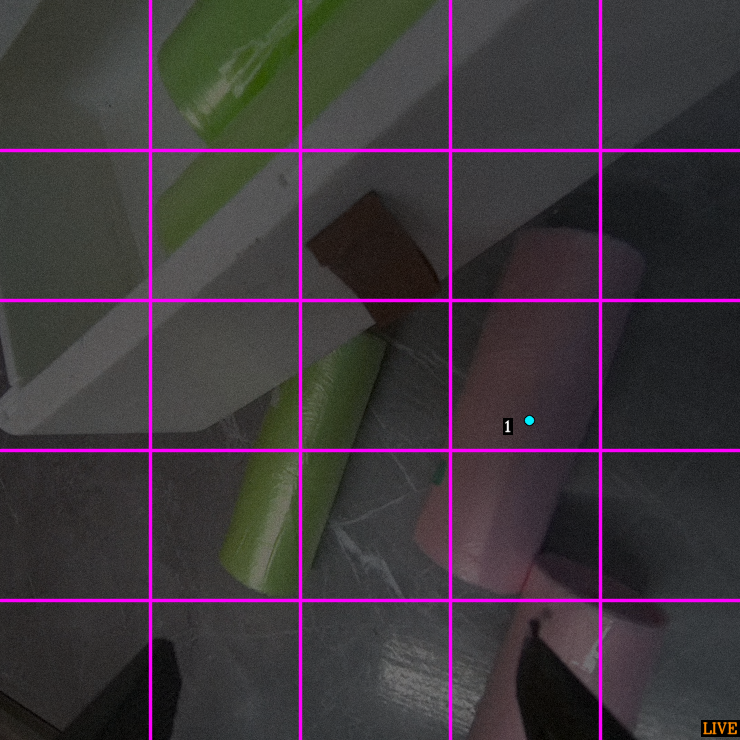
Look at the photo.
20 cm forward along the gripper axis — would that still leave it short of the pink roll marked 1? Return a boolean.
false
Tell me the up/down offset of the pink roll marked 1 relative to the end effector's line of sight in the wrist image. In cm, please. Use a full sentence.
In the eye-in-hand camera, the up/down gap between the gripper's aim and the pink roll marked 1 is 0.6 cm up.
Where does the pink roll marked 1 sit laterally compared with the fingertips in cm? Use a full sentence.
The left-right offset of the pink roll marked 1 with respect to the end effector is 6.8 cm to the right.
